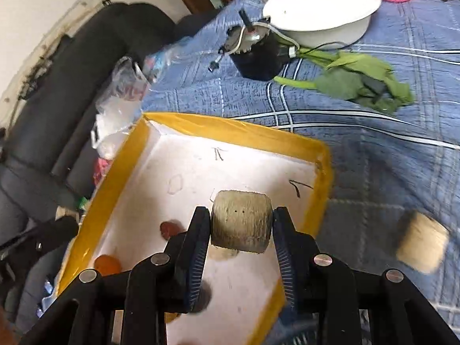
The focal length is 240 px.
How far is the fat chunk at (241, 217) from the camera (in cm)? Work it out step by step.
Real size ≈ 3.1 cm
Endpoints: (238, 251), (244, 191)
Apparent size = √((244 - 238)² + (251 - 191)²) = 60 px
Distance from the camera = focal length · real size / apparent size = 240 · 3.1 / 60 = 12.4 cm
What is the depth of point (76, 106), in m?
0.781
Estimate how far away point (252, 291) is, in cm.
16.9
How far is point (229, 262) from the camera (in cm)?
19.0
